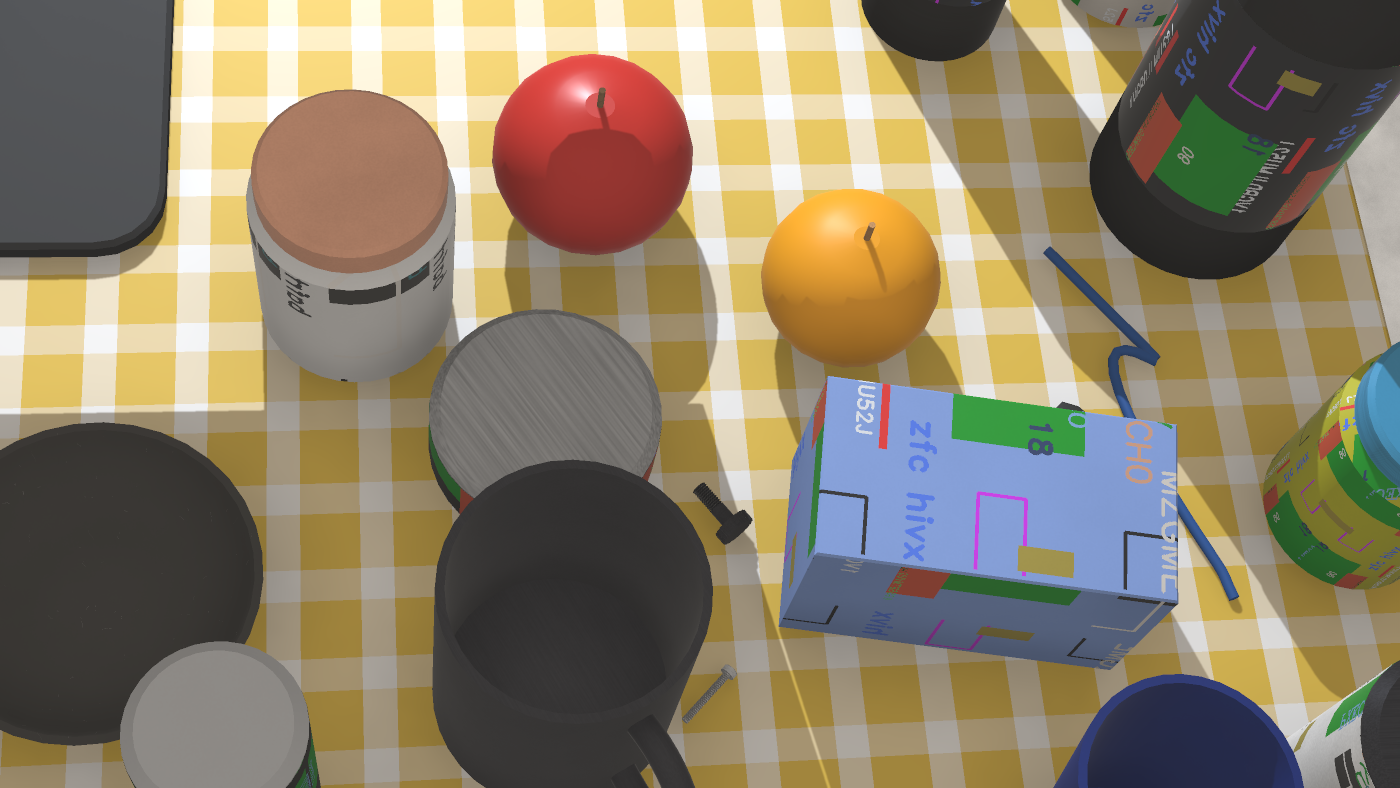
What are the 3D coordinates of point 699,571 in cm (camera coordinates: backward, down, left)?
(-65.5, 5.6, 0.0)

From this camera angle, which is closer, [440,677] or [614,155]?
[440,677]

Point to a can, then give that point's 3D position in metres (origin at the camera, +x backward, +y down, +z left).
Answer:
[539,402], at (-0.750, 0.003, 0.058)

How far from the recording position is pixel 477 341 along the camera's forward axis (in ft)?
2.485

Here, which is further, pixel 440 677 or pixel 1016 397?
pixel 1016 397

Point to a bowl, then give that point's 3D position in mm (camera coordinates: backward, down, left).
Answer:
[112,572], at (-736, 64, 209)

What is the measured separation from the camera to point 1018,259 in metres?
0.842

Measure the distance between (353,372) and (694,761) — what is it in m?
0.191

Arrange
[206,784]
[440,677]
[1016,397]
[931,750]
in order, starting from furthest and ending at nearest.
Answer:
1. [1016,397]
2. [931,750]
3. [440,677]
4. [206,784]

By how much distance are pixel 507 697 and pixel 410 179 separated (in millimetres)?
188

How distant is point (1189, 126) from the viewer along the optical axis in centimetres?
77.3

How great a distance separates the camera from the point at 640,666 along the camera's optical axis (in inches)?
29.37

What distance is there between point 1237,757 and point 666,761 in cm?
19.5

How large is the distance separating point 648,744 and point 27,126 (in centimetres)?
36.0

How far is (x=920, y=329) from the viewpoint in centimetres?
78.1

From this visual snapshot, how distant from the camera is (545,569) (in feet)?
2.446

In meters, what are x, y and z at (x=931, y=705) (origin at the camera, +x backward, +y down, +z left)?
(-0.758, 0.114, -0.085)

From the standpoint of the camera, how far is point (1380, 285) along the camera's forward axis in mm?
1672

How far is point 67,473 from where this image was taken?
740mm
